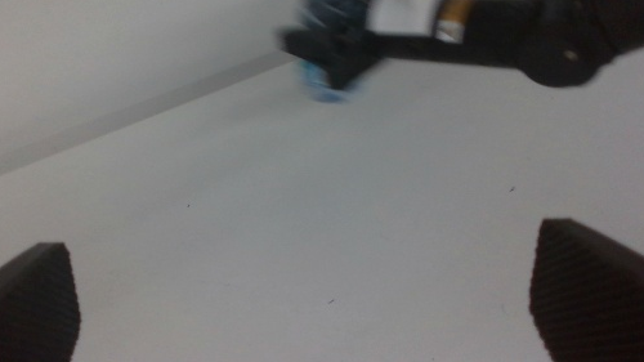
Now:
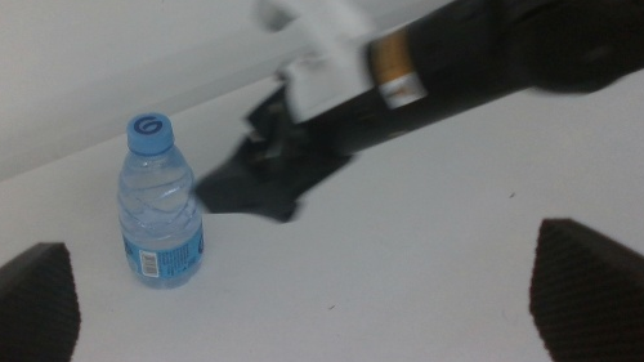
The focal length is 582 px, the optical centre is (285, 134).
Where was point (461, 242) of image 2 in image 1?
[461, 237]
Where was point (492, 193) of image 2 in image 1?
[492, 189]
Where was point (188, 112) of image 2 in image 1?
[189, 108]
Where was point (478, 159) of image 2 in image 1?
[477, 154]
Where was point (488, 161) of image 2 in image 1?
[488, 157]
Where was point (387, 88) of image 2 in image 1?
moved
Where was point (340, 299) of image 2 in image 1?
[341, 294]
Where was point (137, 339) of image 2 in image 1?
[139, 333]
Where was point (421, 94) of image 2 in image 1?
moved
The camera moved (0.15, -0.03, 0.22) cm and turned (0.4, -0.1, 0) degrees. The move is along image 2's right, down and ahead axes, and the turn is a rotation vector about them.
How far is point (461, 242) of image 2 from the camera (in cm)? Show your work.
Match in image 1: (461, 237)
Lens distortion: small
Corrected for the turn = (461, 237) rotated by (-0.4, 0.1, 0) degrees = (462, 241)
Disparity in x = 462 − 461 = 1 px, too small to triangulate
Depth ≈ 55.1 cm
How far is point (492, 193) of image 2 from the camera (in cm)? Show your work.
Match in image 1: (492, 189)
Lens distortion: small
Corrected for the turn = (492, 189) rotated by (-0.4, 0.1, 0) degrees = (493, 193)
Disparity in x = 493 − 492 = 1 px, too small to triangulate
Depth ≈ 59.4 cm
